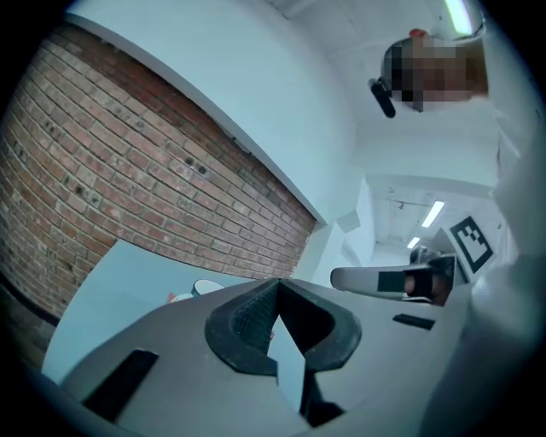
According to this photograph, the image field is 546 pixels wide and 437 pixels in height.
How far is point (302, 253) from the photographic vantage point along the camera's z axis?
1190 millimetres

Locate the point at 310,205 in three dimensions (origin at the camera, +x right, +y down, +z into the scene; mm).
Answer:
(262, -91, 938)

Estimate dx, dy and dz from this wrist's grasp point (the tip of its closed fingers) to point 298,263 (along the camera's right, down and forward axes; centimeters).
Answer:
(20.3, 38.0, 105.8)

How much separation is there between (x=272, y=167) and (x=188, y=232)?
0.545m

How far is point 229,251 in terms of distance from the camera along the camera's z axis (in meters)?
0.687

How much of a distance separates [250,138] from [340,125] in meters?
1.173

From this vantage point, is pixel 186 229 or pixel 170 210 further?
pixel 186 229

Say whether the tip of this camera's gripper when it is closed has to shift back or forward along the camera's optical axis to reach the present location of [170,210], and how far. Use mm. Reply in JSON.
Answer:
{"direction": "forward", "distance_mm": 355}

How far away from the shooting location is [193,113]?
17.19 inches

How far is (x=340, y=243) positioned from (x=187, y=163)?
149.2 centimetres

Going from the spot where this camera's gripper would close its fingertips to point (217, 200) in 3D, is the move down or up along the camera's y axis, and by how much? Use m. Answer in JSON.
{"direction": "up", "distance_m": 0.139}

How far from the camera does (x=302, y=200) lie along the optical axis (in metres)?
0.915

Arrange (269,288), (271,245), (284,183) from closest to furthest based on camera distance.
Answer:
(269,288)
(284,183)
(271,245)

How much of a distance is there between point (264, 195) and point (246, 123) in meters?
0.412

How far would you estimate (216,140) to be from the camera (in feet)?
1.779

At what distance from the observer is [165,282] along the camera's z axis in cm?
33.2

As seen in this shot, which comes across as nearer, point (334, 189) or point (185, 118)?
point (185, 118)

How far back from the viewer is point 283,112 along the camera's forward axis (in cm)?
61.5

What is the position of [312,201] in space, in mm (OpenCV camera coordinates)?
(270, -114, 920)

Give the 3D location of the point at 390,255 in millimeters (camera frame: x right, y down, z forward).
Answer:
(4426, 1479, 3913)

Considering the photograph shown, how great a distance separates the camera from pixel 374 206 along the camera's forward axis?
2.951m

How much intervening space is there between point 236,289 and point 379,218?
449.1 centimetres

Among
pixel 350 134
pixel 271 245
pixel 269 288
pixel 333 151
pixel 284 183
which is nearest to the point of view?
pixel 269 288

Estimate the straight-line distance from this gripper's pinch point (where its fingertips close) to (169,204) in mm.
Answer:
591

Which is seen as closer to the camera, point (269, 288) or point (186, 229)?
point (269, 288)

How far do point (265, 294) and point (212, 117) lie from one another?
74.8 cm

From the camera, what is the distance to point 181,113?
0.404 m
